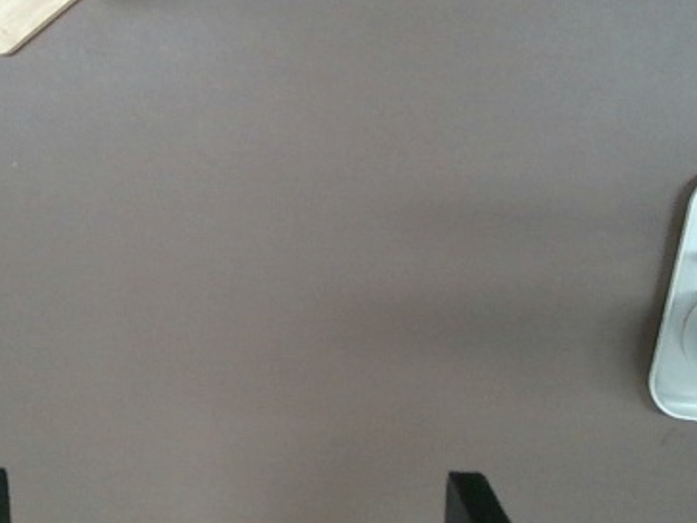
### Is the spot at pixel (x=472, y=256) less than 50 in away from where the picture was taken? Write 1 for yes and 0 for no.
1

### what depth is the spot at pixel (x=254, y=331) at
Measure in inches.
25.5 in

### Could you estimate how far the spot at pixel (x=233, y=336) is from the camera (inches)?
25.5 in

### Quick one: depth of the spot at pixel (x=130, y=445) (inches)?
26.0 in

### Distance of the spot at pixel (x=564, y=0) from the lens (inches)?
24.1 in

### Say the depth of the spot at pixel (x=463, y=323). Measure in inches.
26.1 in

